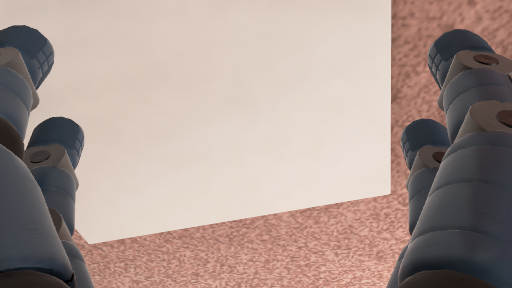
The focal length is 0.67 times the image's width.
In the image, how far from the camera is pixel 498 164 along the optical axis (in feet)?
0.20

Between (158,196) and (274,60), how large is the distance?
0.16 meters

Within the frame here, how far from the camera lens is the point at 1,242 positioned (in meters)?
0.05

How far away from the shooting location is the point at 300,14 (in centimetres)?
21.5

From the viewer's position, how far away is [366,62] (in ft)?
0.77

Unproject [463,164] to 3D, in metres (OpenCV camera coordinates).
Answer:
(0.039, 0.004, 0.065)

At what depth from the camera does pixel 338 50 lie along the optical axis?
9.04 inches

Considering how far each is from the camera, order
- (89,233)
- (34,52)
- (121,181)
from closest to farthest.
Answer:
(34,52) < (121,181) < (89,233)

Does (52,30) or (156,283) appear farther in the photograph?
(156,283)

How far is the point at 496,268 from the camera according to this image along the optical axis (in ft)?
0.15

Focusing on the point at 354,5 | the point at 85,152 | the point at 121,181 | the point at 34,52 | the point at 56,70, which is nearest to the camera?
the point at 34,52

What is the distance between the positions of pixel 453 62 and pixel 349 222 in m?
0.29

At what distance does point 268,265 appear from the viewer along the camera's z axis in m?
0.41

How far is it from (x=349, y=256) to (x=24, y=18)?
0.38m

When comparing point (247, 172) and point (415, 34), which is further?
point (247, 172)

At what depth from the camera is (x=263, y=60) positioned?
0.765 feet

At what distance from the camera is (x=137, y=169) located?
292mm

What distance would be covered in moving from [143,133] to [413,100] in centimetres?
21.3

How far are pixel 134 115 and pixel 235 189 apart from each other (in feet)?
0.35

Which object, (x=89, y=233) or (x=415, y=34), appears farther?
(x=89, y=233)

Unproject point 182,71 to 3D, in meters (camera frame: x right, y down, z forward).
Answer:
(-0.050, -0.049, 0.237)

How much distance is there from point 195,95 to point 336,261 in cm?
27.2

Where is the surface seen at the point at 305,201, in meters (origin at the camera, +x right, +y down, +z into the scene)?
(0.045, 0.052, 0.319)
